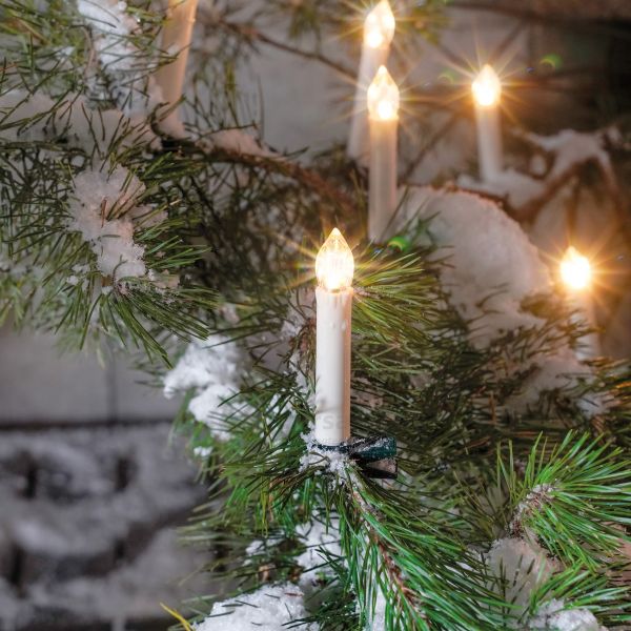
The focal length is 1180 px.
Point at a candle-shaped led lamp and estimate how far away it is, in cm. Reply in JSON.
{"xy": [332, 340], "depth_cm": 56.7}
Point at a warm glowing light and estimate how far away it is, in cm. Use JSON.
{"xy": [334, 263], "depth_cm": 56.1}
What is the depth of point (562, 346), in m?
0.720
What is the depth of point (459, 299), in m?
0.736
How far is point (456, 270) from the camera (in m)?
0.748
